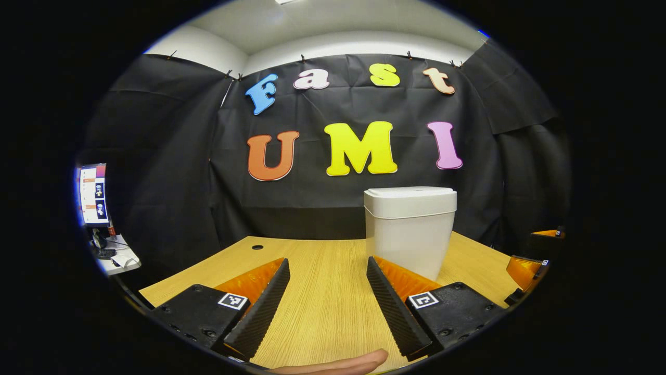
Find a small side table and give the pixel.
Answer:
(120, 259)

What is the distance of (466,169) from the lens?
65.2cm

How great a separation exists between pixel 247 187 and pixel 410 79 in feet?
3.943

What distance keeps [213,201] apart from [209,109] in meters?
0.632

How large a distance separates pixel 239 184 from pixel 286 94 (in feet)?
2.060

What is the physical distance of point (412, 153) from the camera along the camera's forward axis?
709 millimetres

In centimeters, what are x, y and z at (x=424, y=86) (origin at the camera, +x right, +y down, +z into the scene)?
(57.0, -73.7, 69.8)

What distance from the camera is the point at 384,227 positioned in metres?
0.275

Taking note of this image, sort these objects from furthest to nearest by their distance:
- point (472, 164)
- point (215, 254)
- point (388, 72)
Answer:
point (388, 72) > point (472, 164) > point (215, 254)

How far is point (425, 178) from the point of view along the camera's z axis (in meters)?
0.695

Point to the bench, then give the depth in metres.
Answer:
(322,291), 0.337 metres

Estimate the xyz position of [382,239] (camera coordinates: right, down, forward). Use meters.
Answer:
(0.090, 0.097, 0.278)

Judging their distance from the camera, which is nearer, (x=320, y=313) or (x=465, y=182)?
(x=320, y=313)

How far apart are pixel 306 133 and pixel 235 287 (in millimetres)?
794

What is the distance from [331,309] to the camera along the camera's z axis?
268mm

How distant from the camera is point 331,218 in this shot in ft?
2.297

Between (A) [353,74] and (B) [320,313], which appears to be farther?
(A) [353,74]

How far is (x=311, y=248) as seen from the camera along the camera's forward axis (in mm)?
607

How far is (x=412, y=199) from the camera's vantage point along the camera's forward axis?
0.258 metres
